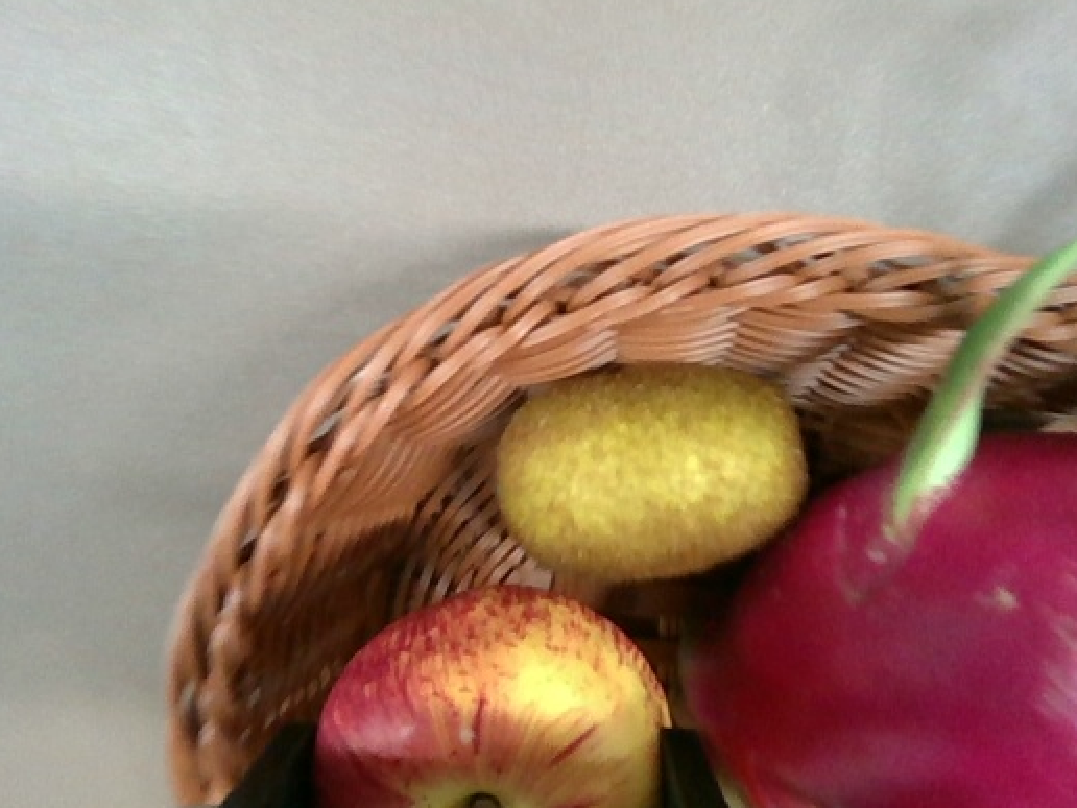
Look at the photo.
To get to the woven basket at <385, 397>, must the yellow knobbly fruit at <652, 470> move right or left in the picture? Left.
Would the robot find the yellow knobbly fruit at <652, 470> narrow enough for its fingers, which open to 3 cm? Nope.
